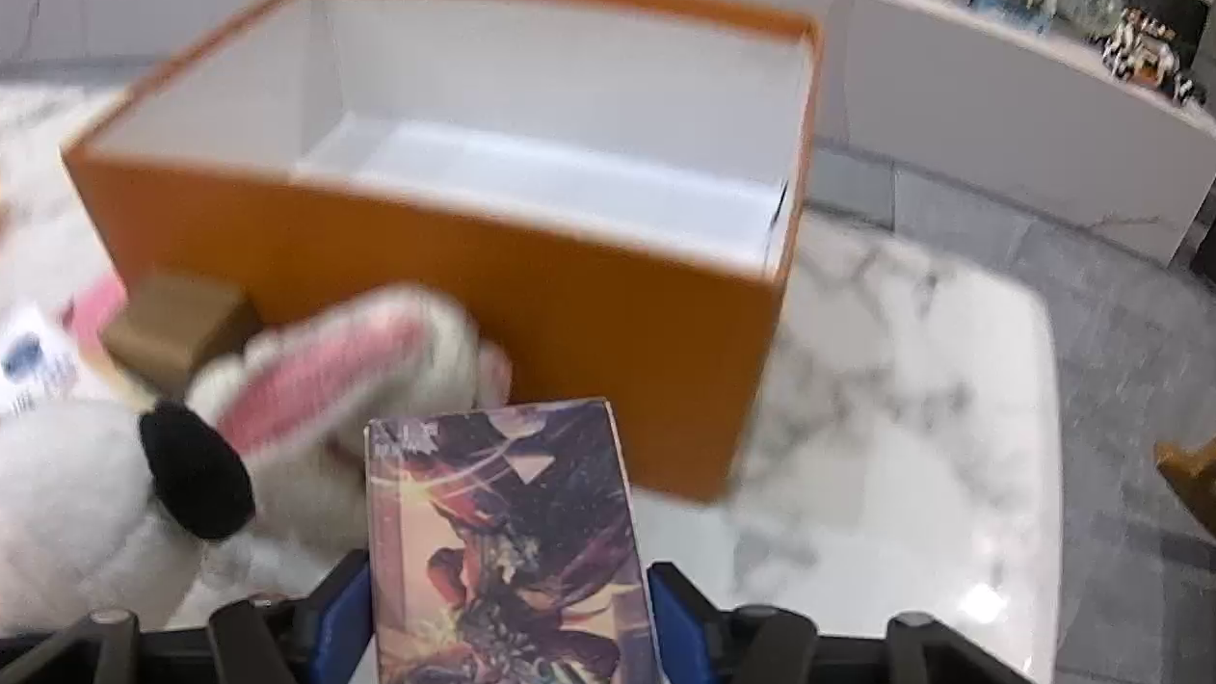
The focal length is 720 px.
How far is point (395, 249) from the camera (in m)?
0.22
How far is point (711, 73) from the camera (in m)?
0.34
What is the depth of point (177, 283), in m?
0.28
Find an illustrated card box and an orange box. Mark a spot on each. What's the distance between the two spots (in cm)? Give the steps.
Illustrated card box: pixel (516, 582), depth ~ 12.4 cm
Orange box: pixel (430, 254), depth ~ 21.7 cm
Offset in the image plane ~ 8.1 cm
Depth offset = 21.7 - 12.4 = 9.3 cm
Distance = sqrt(offset in the image plane**2 + depth offset**2) = sqrt(8.1**2 + 9.3**2) = 12.3 cm
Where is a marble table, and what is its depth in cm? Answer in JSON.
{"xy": [912, 370], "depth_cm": 30.9}
